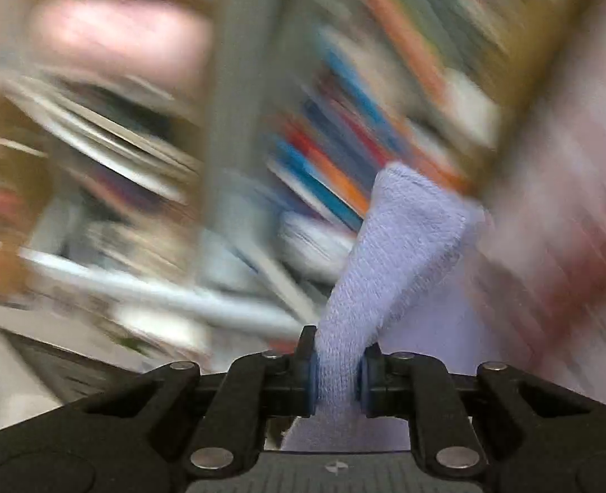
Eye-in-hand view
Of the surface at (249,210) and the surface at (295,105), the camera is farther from the surface at (249,210).
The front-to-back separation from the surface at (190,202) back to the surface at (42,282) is 10.8 centimeters.
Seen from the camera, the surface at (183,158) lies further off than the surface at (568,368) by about 19.6 centimeters.
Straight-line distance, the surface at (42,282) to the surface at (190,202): 34.2 centimeters.
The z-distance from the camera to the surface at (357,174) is 52.5 centimeters.
